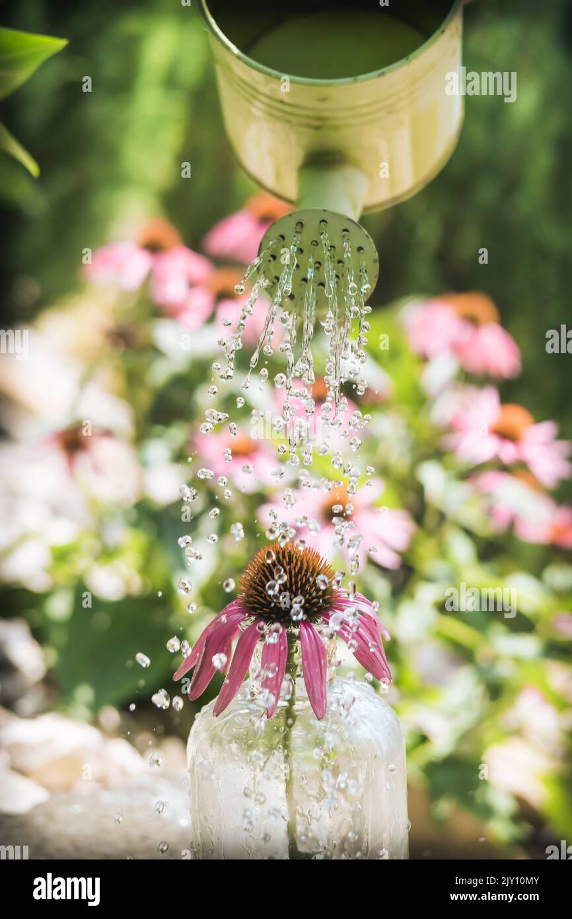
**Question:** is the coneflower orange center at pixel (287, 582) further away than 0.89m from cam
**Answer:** no

